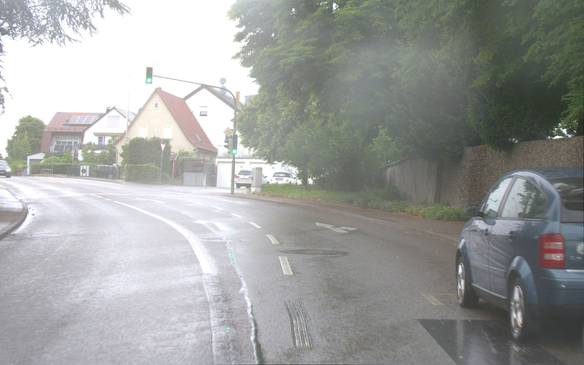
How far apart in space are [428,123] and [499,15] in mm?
9325

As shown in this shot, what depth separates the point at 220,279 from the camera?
1408 centimetres

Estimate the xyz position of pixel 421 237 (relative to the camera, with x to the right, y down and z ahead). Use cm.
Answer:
(296, 131, 2339)

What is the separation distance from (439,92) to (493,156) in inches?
147

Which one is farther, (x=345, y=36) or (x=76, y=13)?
(x=345, y=36)

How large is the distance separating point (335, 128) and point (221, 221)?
27.5m

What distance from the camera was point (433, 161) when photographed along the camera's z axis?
129ft

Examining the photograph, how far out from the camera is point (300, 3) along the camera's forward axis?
125 feet

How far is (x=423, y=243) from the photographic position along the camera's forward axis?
21.2 metres

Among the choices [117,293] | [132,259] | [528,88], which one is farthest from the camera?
[528,88]

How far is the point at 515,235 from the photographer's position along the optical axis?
915cm

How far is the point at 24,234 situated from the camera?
22.2 m

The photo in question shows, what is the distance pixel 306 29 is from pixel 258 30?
446 centimetres

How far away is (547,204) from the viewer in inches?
355

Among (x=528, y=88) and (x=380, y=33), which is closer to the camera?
(x=528, y=88)

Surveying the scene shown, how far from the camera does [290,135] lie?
5983 cm

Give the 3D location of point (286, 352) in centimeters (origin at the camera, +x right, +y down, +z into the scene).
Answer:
(-3, 143, 865)

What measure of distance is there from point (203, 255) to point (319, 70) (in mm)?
20128

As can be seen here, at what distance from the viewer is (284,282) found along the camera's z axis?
13.7 m

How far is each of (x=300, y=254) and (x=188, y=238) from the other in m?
3.99

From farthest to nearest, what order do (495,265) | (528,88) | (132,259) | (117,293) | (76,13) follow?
(76,13), (528,88), (132,259), (117,293), (495,265)

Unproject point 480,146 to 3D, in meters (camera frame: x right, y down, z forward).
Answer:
(5.94, -1.00, 32.47)

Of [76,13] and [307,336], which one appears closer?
[307,336]
